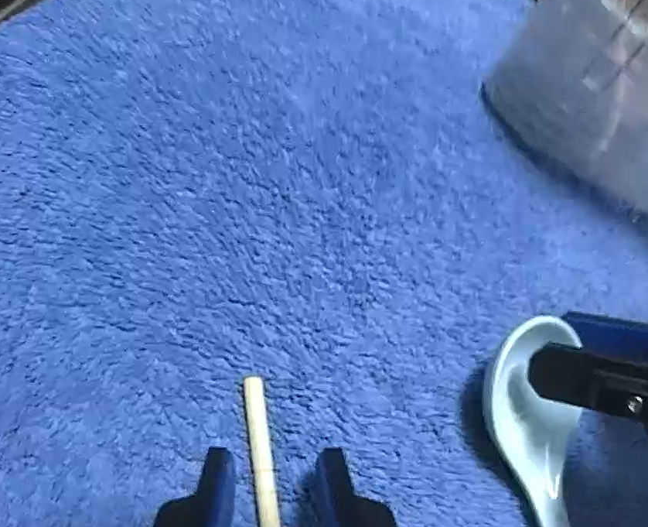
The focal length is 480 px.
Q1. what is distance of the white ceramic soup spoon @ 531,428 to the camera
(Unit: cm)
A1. 14.3 centimetres.

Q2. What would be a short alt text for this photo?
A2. Spoon and wooden stick on blue fabric

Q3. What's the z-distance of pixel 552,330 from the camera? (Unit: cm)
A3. 14.5 centimetres.

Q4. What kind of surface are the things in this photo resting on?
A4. A fluffy, textured cloth

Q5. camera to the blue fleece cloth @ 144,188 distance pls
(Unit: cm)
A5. 15.5 centimetres.

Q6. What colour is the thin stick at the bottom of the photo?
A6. The stick is a pale yellowish beige.

